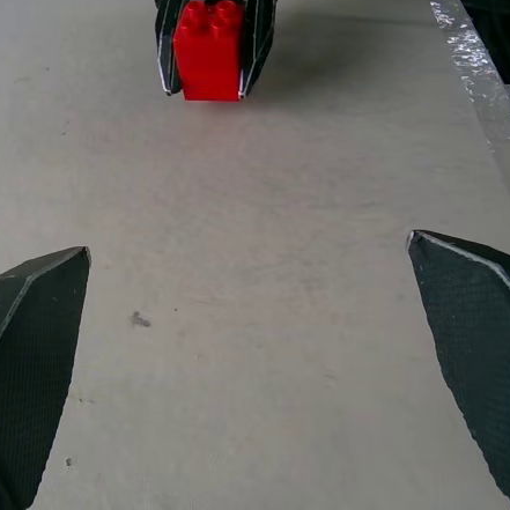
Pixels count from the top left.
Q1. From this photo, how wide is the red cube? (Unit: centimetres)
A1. 3.3

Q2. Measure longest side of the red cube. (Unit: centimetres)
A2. 4.7

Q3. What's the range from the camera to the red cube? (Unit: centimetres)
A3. 22.0

